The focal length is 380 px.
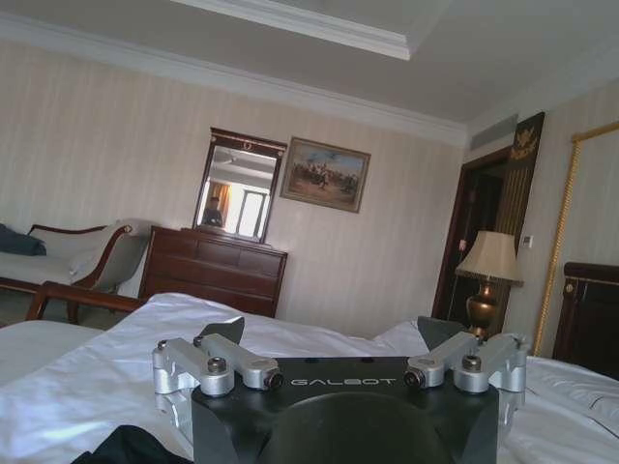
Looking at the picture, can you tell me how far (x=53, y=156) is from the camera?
11.236ft

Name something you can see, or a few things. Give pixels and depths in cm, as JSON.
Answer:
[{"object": "black clothes", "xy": [127, 448], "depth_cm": 46.8}]

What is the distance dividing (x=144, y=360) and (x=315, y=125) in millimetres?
3048

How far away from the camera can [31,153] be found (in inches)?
134.16

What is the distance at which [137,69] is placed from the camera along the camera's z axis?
3.493 m

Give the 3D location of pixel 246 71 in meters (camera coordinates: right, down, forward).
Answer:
(-0.585, -1.510, 3.506)

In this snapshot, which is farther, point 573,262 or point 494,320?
point 494,320

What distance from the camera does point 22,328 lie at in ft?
4.681

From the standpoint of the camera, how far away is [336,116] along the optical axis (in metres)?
3.650

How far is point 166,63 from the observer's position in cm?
351.5

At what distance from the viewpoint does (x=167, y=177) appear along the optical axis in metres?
3.515

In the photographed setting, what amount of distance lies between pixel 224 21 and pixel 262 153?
44.99 inches

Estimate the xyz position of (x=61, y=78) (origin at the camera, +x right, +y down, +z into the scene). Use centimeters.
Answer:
(-224.4, -141.2, 343.2)

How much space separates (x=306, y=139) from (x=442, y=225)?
1.566 meters

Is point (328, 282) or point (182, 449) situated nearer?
point (182, 449)

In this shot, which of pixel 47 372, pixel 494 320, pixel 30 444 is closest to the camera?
pixel 30 444

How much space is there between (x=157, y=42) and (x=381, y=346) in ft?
10.344

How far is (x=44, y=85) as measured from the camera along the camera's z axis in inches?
134.56
